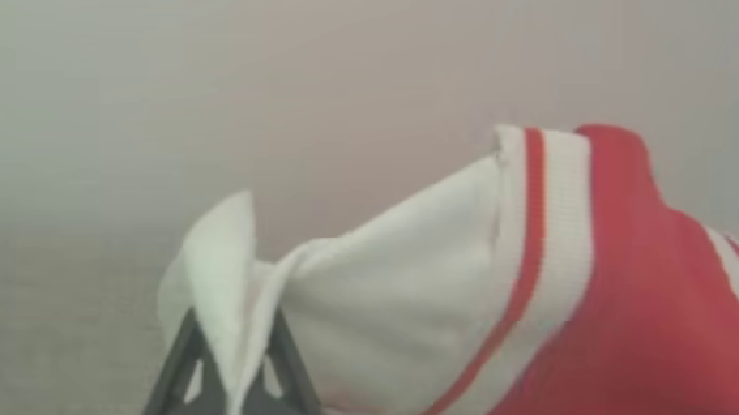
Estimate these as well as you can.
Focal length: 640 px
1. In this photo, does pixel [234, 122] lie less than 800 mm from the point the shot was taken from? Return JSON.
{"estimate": true}
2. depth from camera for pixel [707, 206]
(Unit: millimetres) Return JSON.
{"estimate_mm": 539}
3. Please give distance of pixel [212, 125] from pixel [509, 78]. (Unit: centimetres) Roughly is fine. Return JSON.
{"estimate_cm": 21}
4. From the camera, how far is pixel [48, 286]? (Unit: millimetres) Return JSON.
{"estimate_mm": 266}
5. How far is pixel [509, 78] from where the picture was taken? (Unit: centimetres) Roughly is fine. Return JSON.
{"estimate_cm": 46}
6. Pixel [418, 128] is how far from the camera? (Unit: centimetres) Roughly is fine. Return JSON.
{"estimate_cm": 47}
